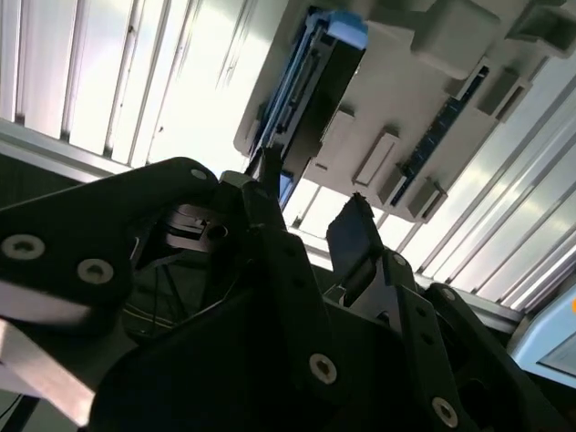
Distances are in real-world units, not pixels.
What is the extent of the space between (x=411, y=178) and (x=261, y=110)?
0.147 metres

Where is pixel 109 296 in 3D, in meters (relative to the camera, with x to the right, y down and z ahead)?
(-0.030, 0.014, 0.061)

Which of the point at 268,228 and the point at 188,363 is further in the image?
the point at 268,228

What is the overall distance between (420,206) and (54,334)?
33.1 centimetres

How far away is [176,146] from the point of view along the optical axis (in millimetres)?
342

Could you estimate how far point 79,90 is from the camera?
31.4cm

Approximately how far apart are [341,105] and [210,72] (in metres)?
0.116

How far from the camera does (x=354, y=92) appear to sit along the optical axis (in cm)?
30.7

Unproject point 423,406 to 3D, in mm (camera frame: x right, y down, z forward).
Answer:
(25, 35, 66)

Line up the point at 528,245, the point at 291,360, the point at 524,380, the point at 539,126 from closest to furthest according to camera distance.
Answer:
the point at 291,360 < the point at 524,380 < the point at 539,126 < the point at 528,245

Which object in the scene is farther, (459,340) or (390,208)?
(390,208)

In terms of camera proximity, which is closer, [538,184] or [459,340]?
[459,340]

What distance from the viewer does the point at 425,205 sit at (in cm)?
34.1

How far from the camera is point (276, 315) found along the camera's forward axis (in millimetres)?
71

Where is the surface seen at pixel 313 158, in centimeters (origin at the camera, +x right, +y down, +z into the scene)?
(1.3, -2.9, 18.2)

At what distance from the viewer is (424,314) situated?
93 mm

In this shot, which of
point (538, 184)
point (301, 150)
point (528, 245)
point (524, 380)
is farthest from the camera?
point (528, 245)

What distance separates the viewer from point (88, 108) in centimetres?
32.2

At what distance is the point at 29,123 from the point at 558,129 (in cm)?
49.1

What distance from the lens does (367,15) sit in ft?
0.905

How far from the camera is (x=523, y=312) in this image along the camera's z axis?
45.8 cm

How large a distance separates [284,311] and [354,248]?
0.226 feet

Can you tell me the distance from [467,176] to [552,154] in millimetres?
81
